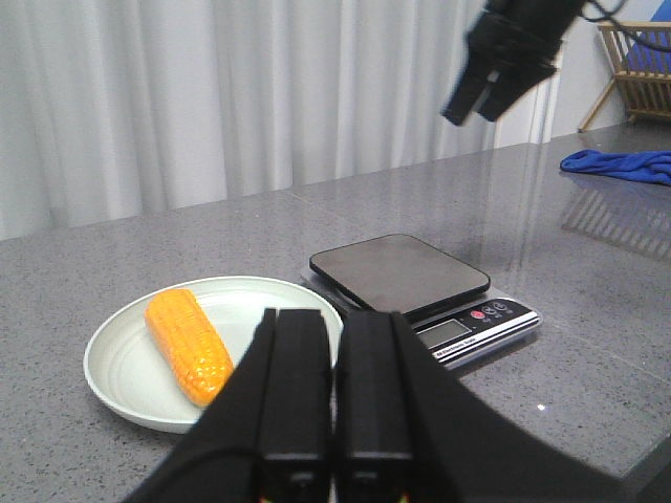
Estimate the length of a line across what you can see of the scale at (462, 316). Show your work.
Actual span ≈ 20.3 cm
Edges: (327, 250), (512, 343)
Span in pixels = √((512 - 327)² + (343 - 250)²) = 207 px
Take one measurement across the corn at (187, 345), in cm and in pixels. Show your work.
Actual span ≈ 4.1 cm
Edges: (165, 358), (215, 331)
Span in pixels = √((215 - 165)² + (358 - 331)²) = 57 px
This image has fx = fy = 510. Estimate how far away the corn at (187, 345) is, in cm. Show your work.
Depth = focal length · actual span / span in pixels = 510 · 4.1 / 57 = 36.7 cm
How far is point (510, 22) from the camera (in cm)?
40.2
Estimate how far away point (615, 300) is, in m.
0.53
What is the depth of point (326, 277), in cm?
48.9
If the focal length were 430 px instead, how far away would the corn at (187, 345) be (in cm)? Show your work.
Depth = focal length · actual span / span in pixels = 430 · 4.1 / 57 = 30.9 cm
